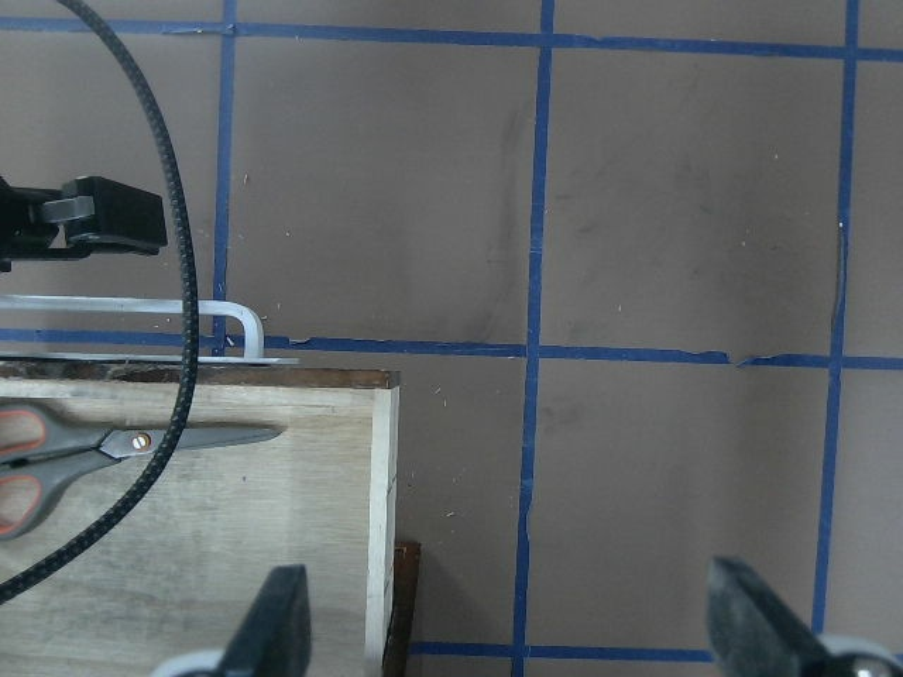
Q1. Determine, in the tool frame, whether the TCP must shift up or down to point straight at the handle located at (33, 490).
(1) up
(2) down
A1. 2

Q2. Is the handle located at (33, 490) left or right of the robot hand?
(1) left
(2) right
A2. 1

